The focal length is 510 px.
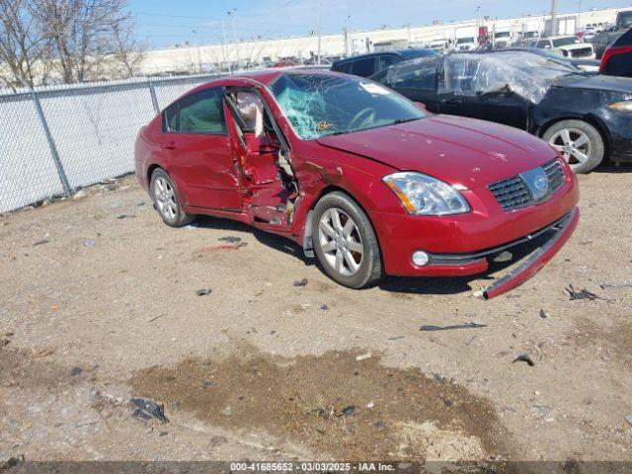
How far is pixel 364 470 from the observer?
2.31 metres

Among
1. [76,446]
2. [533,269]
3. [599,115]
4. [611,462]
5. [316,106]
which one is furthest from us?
[599,115]

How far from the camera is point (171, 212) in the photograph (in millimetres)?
6191

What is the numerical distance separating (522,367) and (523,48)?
893 cm

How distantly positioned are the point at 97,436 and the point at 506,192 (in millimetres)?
2935

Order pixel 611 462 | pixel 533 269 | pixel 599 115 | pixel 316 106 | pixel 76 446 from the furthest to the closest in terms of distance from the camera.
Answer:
pixel 599 115 → pixel 316 106 → pixel 533 269 → pixel 76 446 → pixel 611 462

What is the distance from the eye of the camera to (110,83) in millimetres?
9758

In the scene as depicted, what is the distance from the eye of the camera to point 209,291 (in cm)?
433

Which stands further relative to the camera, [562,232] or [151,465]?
[562,232]

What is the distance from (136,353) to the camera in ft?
11.5

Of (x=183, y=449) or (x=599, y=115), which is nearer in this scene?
(x=183, y=449)

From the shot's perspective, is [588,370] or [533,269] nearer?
[588,370]

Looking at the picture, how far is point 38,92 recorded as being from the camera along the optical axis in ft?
27.4

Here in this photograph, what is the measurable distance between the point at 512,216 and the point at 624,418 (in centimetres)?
142

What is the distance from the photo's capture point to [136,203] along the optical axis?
7.73 metres

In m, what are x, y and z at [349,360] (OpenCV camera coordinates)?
(0.20, 0.76, 3.12)

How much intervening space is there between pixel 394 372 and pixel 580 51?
23919mm

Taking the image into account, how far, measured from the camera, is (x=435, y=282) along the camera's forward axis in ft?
13.2

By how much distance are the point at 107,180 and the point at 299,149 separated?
672 centimetres

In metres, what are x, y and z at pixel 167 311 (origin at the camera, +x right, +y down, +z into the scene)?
(-1.18, 0.59, 4.07)

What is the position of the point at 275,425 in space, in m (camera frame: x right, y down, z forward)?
(-0.21, 0.98, 2.66)

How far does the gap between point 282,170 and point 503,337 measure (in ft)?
8.24

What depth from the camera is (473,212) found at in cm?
336
